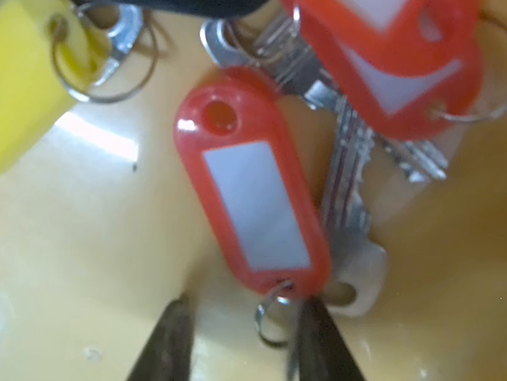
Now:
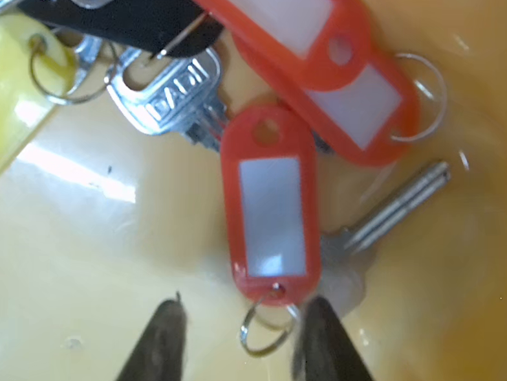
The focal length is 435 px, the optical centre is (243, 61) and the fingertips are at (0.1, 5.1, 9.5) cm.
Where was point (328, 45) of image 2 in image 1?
[419, 15]
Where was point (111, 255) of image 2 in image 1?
[133, 262]
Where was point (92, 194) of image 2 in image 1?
[113, 194]
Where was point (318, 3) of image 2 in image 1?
out of view
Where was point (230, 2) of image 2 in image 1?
out of view
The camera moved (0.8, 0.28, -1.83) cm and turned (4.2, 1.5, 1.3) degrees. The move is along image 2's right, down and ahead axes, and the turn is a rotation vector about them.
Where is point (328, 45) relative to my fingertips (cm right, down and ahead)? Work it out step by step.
In image 1: (419, 15)
Lens distortion: small
Without the rotation = (419, 15) rotated by (-4.2, -1.5, -1.3) degrees = (404, 44)
Disparity in x = 404 - 328 = 76 px
Pixels from centre = 404 - 243 = 161 px
Depth = (focal length * move right - pixels from centre * move ahead) / disparity = (435 * 0.8 - 161 * (-1.83)) / 76 = (348 - (-294.63)) / 76 = 642.63 / 76 = 8.5 cm
Right of the camera = (x - centre x) * depth / focal length = (328 - 243) * 8.5 / 435 = 1.7 cm
Down from the camera = (y - centre y) * depth / focal length = (45 - 61) * 8.5 / 435 = -0.3 cm
From the fingertips = (right, down, depth) - fingertips = (1.7, -0.3, 8.5) - (0.1, 5.1, 9.5) = (1.6, -5.4, -1.0) cm
Between the fingers? no
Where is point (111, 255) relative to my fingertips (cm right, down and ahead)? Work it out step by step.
In image 1: (133, 262)
Lens distortion: small
Without the rotation = (133, 262) rotated by (-4.2, -1.5, -1.3) degrees = (122, 306)
Disparity in y = 306 - 255 = 51 px
Pixels from centre = 306 - 61 = 245 px
Depth = (focal length * move down - pixels from centre * move ahead) / disparity = (435 * 0.28 - 245 * (-1.83)) / 51 = (121.8 - (-448.35)) / 51 = 570.15 / 51 = 11.2 cm
Right of the camera ~ -3.4 cm
Down from the camera ~ 4.6 cm
From the fingertips = (right, down, depth) - fingertips = (-3.4, 4.6, 11.2) - (0.1, 5.1, 9.5) = (-3.5, -0.5, 1.7) cm
Between the fingers? no
